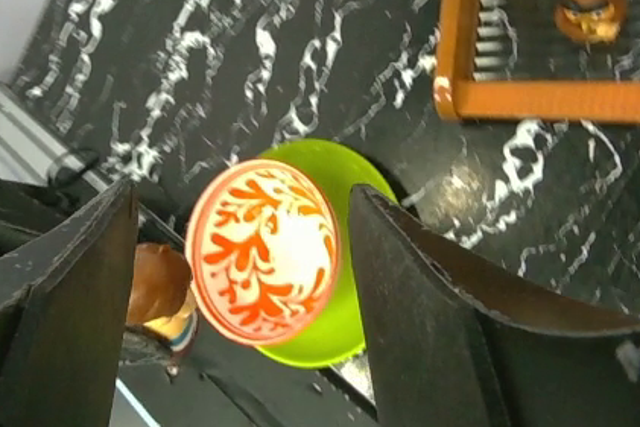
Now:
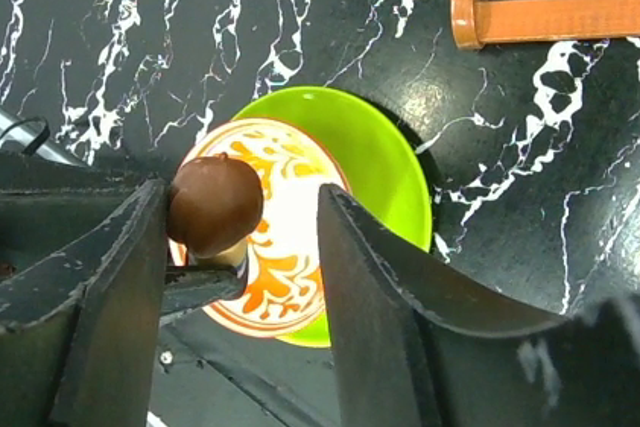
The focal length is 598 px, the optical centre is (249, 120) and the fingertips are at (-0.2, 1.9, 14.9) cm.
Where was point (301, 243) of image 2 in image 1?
[297, 275]
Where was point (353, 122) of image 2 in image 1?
[351, 173]
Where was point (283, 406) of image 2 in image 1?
[268, 421]
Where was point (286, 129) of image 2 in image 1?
[292, 173]
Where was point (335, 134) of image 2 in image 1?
[334, 182]
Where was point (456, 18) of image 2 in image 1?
[438, 93]
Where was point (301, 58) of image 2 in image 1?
[315, 117]
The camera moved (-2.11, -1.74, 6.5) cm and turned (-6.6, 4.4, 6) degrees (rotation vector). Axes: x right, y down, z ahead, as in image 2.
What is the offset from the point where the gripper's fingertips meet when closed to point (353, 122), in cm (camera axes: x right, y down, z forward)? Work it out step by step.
Same point in image 1: (351, 173)
Lens distortion: small
Without the rotation = (351, 173) rotated by (6.6, -4.4, -6) degrees = (305, 95)
Disparity in x = 305 - 353 = -48 px
Pixels from centre = 305 - 249 = 56 px
Depth = (focal length * move right - pixels from centre * move ahead) / disparity = (598 * (-2.11) - 56 * 6.5) / (-48) = (-1261.78 - 364) / (-48) = -1625.78 / (-48) = 33.9 cm
Right of the camera = (x - centre x) * depth / focal length = (353 - 249) * 33.9 / 598 = 5.9 cm
Down from the camera = (y - centre y) * depth / focal length = (122 - 120) * 33.9 / 598 = 0.1 cm
Offset = (right, down, depth) - fingertips = (5.9, 0.1, 33.9) - (-0.2, 1.9, 14.9) = (6.1, -1.8, 19.0) cm
If I closed now, would that point be between the fingertips? no
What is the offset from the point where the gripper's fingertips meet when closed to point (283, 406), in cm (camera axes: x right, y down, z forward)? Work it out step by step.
Same point in image 1: (268, 421)
Lens distortion: small
Without the rotation = (268, 421) rotated by (6.6, -4.4, -6) degrees = (249, 338)
Disparity in y = 338 - 406 = -68 px
Pixels from centre = 338 - 120 = 218 px
Depth = (focal length * move down - pixels from centre * move ahead) / disparity = (598 * (-1.74) - 218 * 6.5) / (-68) = (-1040.52 - 1417) / (-68) = -2457.52 / (-68) = 36.1 cm
Right of the camera ≈ 2.1 cm
Down from the camera ≈ 17.5 cm
Offset = (right, down, depth) - fingertips = (2.1, 17.5, 36.1) - (-0.2, 1.9, 14.9) = (2.3, 15.6, 21.2) cm
If I closed now, would that point be between the fingertips? no
